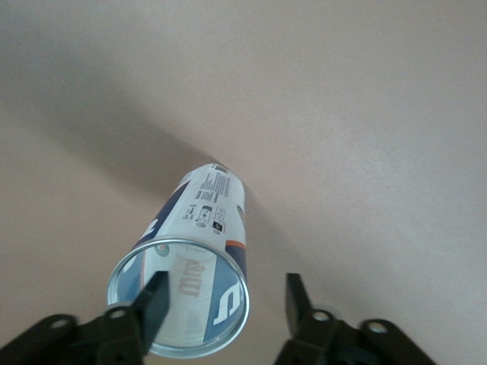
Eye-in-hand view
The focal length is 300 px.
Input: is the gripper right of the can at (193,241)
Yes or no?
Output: Yes.
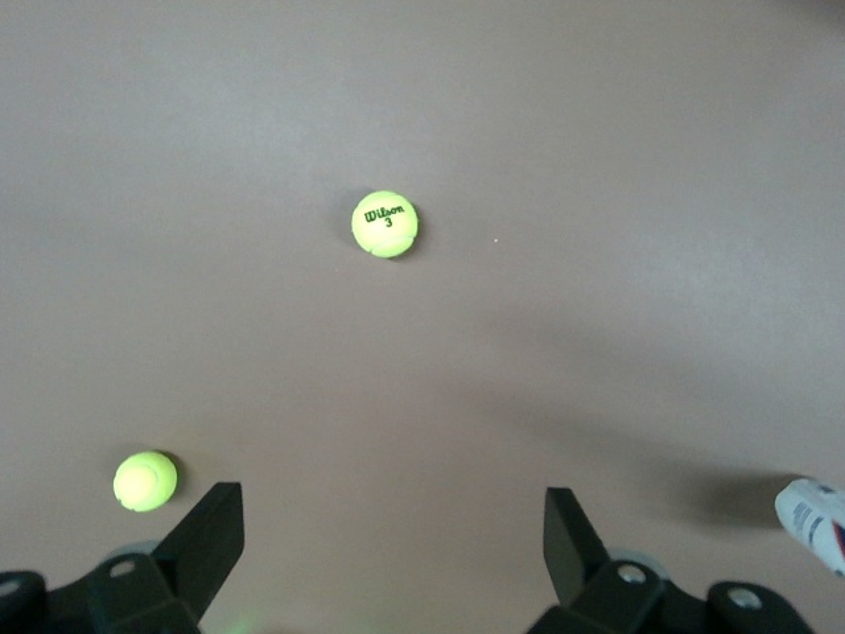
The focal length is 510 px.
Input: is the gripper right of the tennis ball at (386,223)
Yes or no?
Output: Yes.
